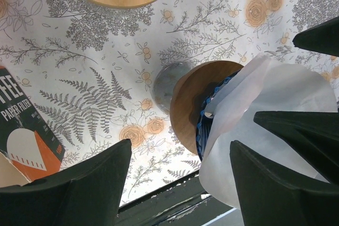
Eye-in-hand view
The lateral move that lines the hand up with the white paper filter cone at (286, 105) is 74 mm right.
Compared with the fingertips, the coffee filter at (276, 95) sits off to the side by 64 mm right.
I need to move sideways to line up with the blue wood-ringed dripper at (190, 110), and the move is 9 mm right.
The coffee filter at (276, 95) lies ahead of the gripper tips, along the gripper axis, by 17 mm.
